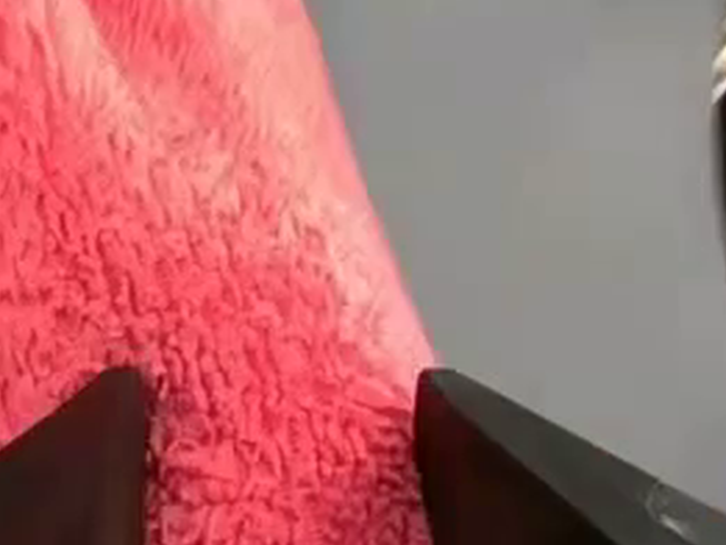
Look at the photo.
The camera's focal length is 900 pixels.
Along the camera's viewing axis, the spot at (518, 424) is 3.7 inches out.
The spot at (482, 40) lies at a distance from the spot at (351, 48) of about 3.0 inches.
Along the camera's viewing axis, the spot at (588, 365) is 10.5 inches out.
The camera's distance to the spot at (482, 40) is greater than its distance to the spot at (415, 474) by 6.0 inches.
